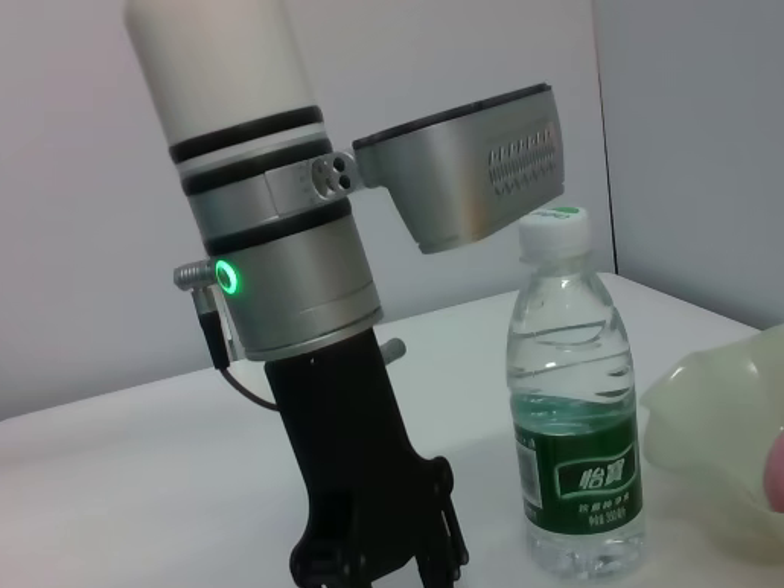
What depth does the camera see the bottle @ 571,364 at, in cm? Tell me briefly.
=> In camera coordinates, the bottle @ 571,364 has a depth of 41.6 cm.
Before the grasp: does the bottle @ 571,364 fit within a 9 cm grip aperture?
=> Yes
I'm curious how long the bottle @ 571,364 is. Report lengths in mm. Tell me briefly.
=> The longest measurement of the bottle @ 571,364 is around 181 mm.
